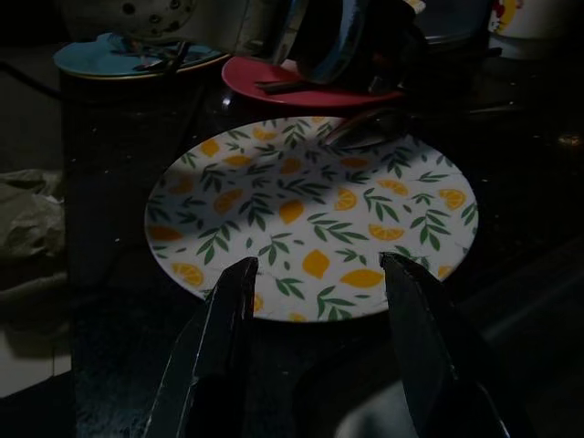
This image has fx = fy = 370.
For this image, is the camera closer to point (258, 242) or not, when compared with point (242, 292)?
No.
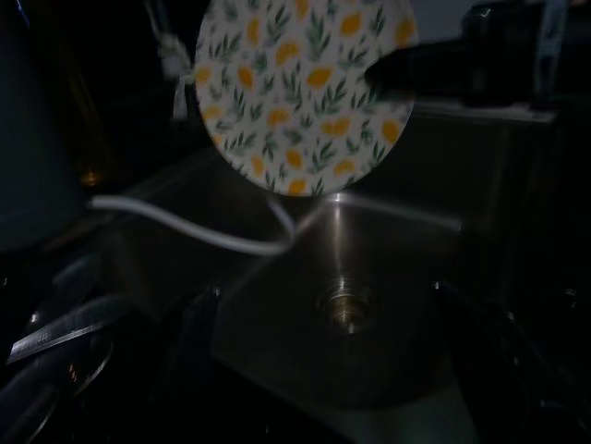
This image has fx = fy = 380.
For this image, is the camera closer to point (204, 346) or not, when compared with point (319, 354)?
Yes.
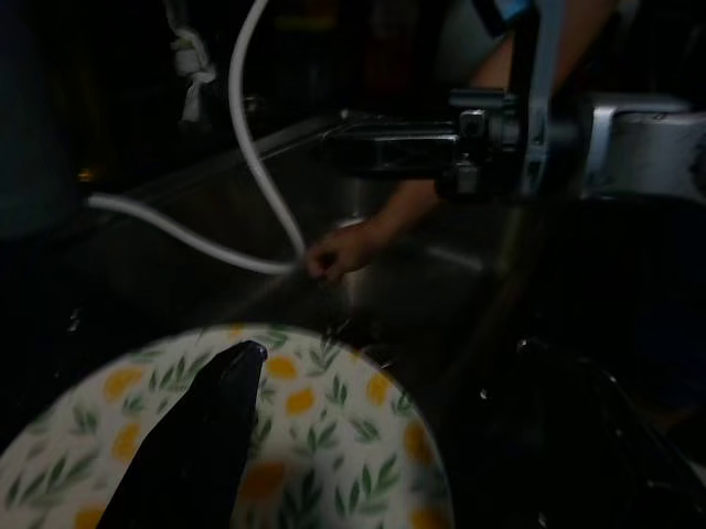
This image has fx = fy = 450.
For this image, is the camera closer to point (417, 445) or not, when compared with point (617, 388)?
No.
